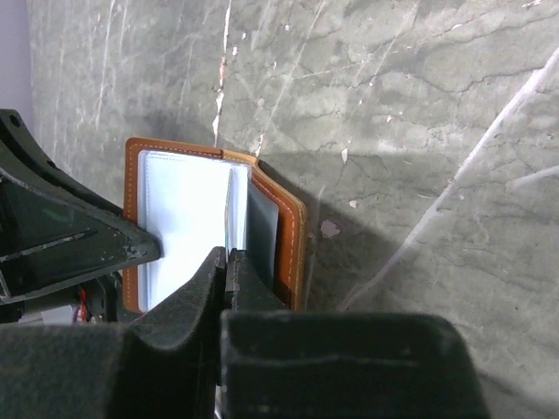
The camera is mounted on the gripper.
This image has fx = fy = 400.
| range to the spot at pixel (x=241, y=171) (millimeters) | 168 |
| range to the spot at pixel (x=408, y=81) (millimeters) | 124 |
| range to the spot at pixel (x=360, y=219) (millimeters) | 143 |
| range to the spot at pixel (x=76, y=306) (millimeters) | 402 |
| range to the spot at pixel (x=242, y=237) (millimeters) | 166 |
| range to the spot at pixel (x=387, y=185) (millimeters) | 134 |
